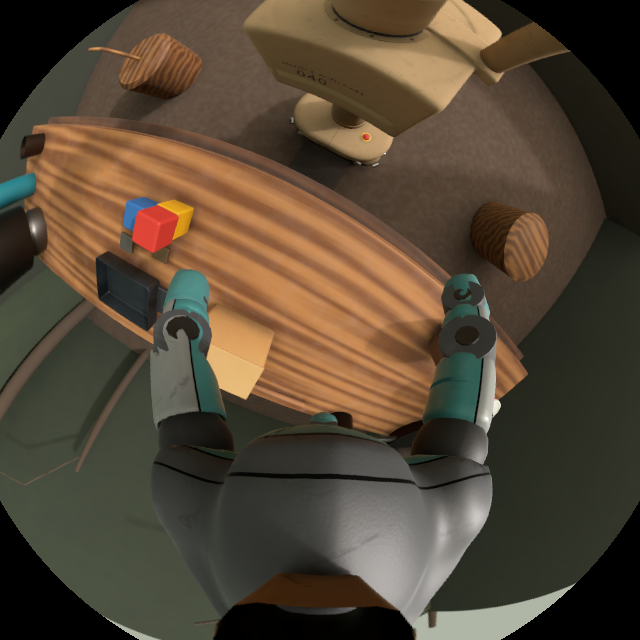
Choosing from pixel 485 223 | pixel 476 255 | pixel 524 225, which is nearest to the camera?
pixel 524 225

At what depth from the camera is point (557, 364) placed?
3.923 ft

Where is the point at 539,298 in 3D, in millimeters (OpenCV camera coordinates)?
(2151, -211, 1401)

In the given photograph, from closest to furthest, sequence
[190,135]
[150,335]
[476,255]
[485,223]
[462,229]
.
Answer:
[190,135]
[150,335]
[485,223]
[462,229]
[476,255]

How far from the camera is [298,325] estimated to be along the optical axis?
50.2 centimetres

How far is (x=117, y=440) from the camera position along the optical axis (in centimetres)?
125.8

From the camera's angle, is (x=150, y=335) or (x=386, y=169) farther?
(x=386, y=169)

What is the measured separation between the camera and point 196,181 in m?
0.319

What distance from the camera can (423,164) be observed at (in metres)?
0.983

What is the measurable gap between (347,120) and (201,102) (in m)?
1.012

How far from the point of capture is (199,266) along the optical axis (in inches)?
16.66

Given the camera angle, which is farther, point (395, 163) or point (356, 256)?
point (395, 163)

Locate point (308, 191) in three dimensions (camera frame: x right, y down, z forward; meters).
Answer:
(-0.024, -0.266, 0.405)

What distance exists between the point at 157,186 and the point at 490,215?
1.565 meters

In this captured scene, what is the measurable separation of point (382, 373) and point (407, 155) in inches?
47.65

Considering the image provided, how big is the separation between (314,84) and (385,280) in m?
0.476

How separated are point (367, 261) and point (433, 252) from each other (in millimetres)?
1163

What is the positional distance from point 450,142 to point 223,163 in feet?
4.489

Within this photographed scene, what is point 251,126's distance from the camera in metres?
0.891

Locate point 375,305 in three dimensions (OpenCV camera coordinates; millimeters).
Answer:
(119, -31, 464)

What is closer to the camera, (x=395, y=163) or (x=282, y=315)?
(x=282, y=315)

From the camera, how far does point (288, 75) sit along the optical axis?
0.879ft

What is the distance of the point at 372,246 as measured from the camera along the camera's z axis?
15.41 inches
